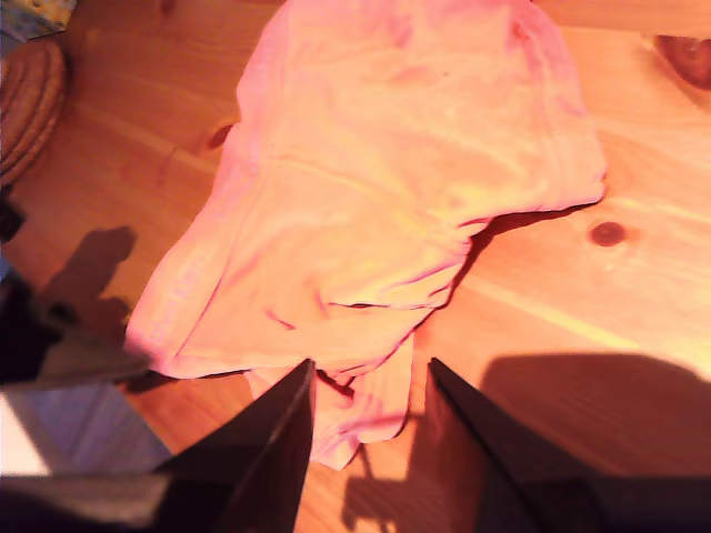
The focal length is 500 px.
Input: Am I right that the spot at pixel column 642, row 136 is closer to the camera than the spot at pixel column 100, row 211, or not?
Output: Yes.
Input: Who's closer to the camera, the spot at pixel column 544, row 166 or the spot at pixel column 673, row 264? Reply in plain English.
Output: the spot at pixel column 673, row 264
Input: Depth check: is the spot at pixel column 512, row 112 in front of the spot at pixel column 261, row 434 from the camera's point of view?
Output: No.
Input: From this vantage point, how far off is the spot at pixel column 92, row 465? Reply in plain English.
Output: 36.4 cm, roughly.
Input: Quick check: how far is the spot at pixel column 673, row 264 from the spot at pixel column 261, row 434? Reply in plain English.
Output: The distance is about 19.0 cm.
